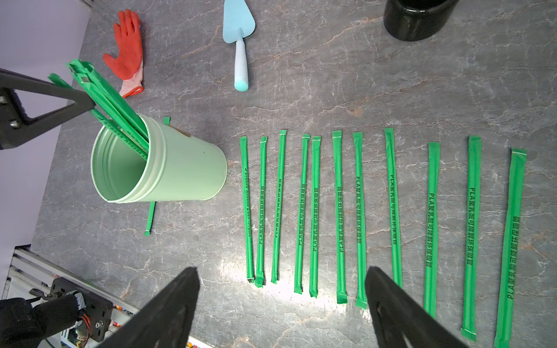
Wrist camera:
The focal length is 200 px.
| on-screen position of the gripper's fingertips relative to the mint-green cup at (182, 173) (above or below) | below |
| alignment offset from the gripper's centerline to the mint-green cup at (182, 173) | left: 5.6 in and down: 1.7 in |
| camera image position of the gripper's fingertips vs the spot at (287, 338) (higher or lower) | higher |
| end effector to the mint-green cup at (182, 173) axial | 7.3 in |
